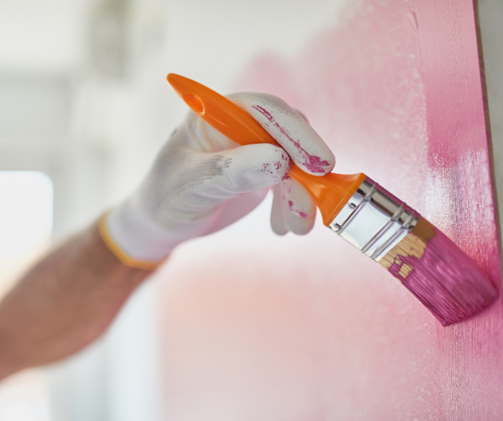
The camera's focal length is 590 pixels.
1. How wide is the metal ferrule, so I know how far to open the claw?
1: 47 millimetres
2: 24 millimetres
3: 12 millimetres
1
2. How long is it, the orange plastic brush handle?
1: 134 millimetres
2: 72 millimetres
1
3. Tell me the actual length of the brush bristles.
1: 57 millimetres
2: 28 millimetres
1
4. So which is further, the orange plastic brush handle or the metal ferrule?
1: the orange plastic brush handle
2: the metal ferrule
1
